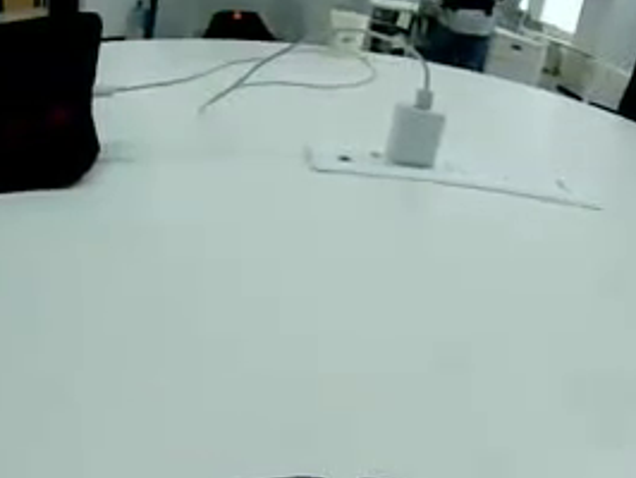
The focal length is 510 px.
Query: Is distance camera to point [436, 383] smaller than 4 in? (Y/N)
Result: N
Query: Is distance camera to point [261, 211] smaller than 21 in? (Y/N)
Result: Y
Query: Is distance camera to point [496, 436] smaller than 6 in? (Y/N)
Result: N
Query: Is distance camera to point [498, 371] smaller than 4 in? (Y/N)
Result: N
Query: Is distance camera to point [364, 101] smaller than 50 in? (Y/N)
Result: Y
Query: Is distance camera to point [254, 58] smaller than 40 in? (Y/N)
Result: Y
